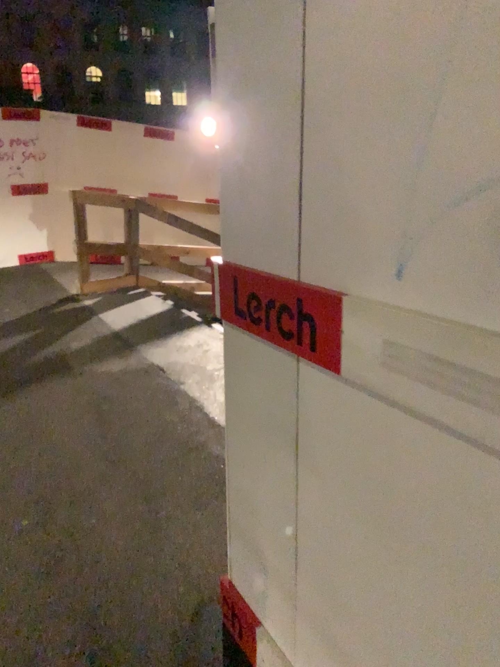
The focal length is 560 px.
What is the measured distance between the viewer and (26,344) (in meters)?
4.41

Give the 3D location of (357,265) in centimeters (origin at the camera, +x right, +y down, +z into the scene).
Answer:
(18, -10, 92)

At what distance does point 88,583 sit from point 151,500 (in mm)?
490

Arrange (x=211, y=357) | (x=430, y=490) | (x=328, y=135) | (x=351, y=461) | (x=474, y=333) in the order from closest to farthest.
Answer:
(x=474, y=333), (x=430, y=490), (x=328, y=135), (x=351, y=461), (x=211, y=357)

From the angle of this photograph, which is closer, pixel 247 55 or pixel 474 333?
pixel 474 333

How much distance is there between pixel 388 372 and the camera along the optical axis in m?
0.74

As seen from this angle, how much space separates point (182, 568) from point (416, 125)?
5.49 feet

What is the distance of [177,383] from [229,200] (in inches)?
93.3

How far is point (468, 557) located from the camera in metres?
0.81

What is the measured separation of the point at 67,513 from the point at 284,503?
4.32ft

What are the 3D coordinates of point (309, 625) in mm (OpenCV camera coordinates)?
(137, 674, 1258)

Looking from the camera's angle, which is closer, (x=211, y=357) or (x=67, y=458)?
(x=67, y=458)

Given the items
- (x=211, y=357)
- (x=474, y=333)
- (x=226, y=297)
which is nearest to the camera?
(x=474, y=333)

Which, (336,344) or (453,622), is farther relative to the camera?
(336,344)

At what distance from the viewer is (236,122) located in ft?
4.06

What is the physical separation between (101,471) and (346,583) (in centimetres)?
170

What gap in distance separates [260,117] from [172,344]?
129 inches

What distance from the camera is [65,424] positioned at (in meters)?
3.03

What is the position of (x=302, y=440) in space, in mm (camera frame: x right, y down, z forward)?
(112, 241, 1180)

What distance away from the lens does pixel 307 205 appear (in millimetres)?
1045

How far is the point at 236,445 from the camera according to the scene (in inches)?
58.1

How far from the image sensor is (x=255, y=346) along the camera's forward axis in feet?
4.26

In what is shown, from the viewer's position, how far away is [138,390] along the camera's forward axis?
3447 millimetres
